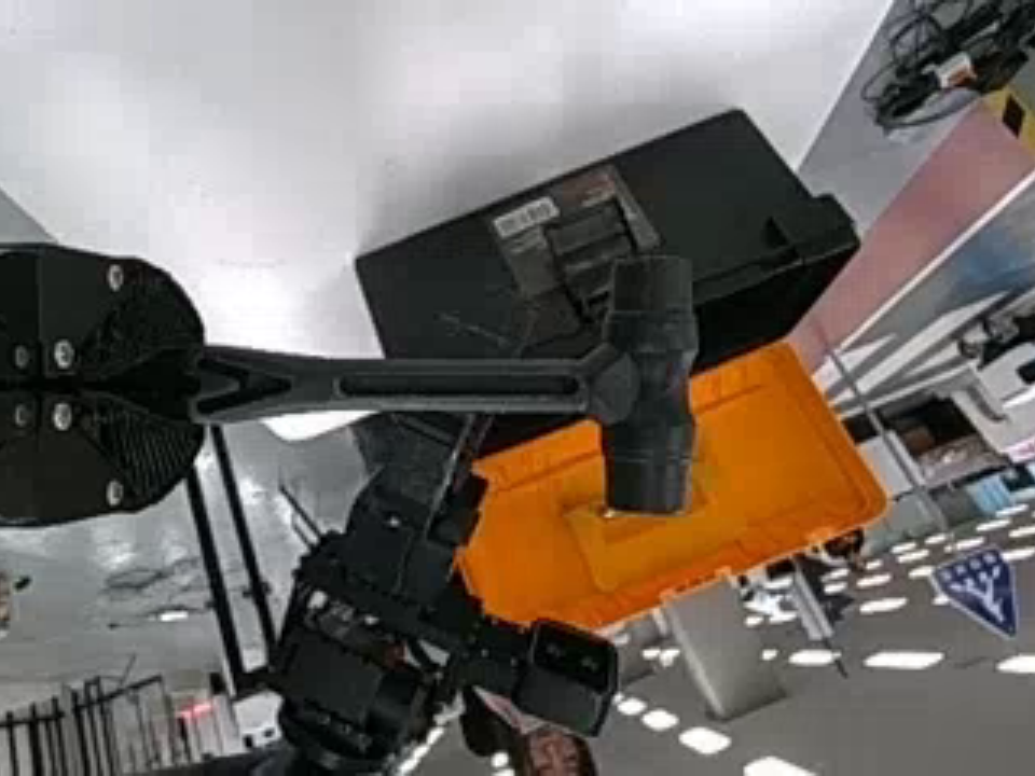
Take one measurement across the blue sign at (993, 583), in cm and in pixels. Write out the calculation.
True span: about 38.6 cm
Edges: (966, 612), (1011, 566)
Span in the image = sqrt((1011 - 966)^2 + (612 - 566)^2) = 64 px
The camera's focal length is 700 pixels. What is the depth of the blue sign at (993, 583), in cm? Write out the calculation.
Depth = focal length * true span / span in the image = 700 * 38.6 / 64 = 422.2 cm
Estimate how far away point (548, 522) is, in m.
0.664
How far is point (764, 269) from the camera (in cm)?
48.1
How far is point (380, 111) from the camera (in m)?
0.426
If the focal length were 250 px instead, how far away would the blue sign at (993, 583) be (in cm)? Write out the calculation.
Depth = focal length * true span / span in the image = 250 * 38.6 / 64 = 150.8 cm
